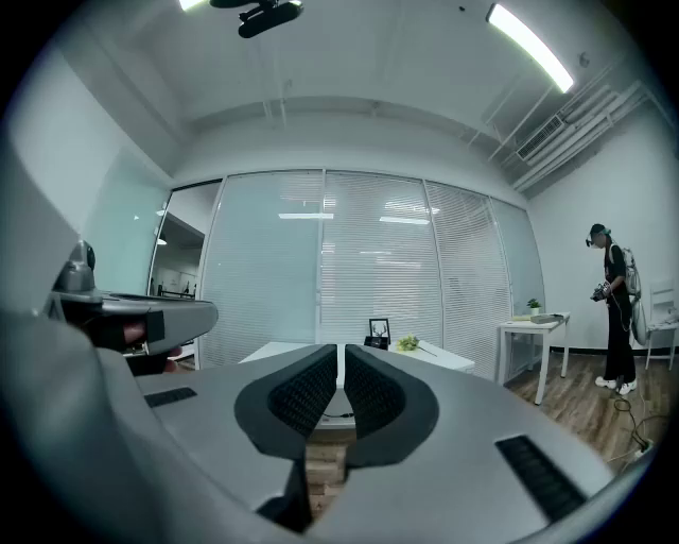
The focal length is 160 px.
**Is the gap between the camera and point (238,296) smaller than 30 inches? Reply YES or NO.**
NO

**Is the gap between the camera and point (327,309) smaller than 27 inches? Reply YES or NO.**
NO

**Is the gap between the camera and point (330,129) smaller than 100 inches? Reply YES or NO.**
YES

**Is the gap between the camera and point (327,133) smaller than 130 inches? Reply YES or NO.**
YES

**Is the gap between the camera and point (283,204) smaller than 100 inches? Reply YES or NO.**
YES

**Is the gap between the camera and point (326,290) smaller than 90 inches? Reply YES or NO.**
YES

